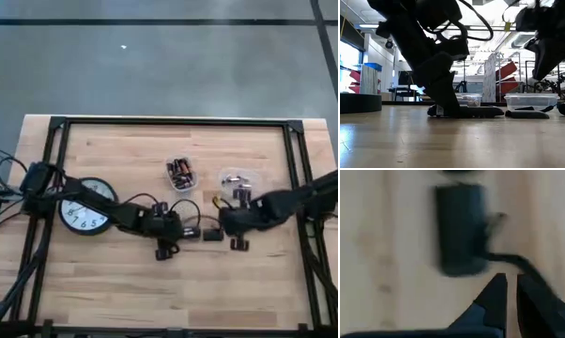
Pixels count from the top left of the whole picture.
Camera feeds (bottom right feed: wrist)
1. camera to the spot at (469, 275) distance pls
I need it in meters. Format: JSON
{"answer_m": 0.179}
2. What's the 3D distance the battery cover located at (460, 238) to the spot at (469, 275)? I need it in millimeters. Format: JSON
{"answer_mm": 29}
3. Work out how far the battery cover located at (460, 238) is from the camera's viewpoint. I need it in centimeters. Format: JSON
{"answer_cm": 17.8}
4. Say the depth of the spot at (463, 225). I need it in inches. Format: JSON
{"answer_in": 7.0}
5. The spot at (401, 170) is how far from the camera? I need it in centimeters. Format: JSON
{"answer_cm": 18.2}
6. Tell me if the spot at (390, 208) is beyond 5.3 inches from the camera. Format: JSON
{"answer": true}
